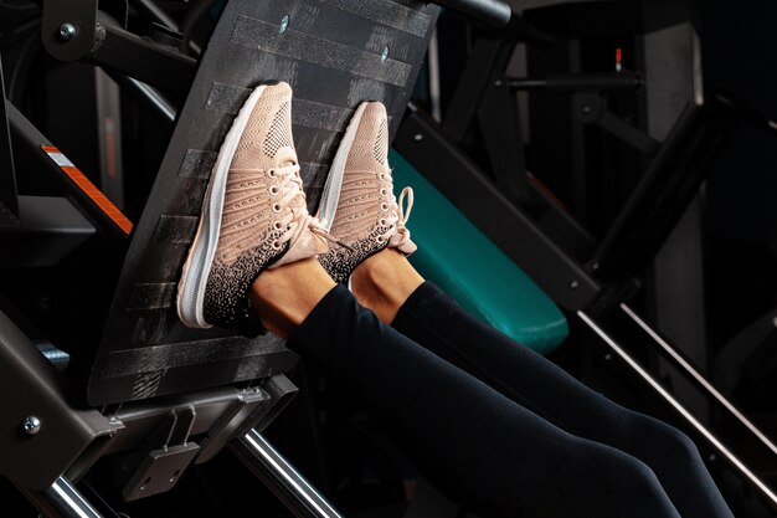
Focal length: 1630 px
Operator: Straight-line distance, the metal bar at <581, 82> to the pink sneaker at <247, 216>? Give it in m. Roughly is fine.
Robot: Roughly 1.6 m
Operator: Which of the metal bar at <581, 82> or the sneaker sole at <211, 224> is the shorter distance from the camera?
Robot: The sneaker sole
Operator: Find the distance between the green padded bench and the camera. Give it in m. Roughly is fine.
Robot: Roughly 2.7 m
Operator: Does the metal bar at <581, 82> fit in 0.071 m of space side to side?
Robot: Yes
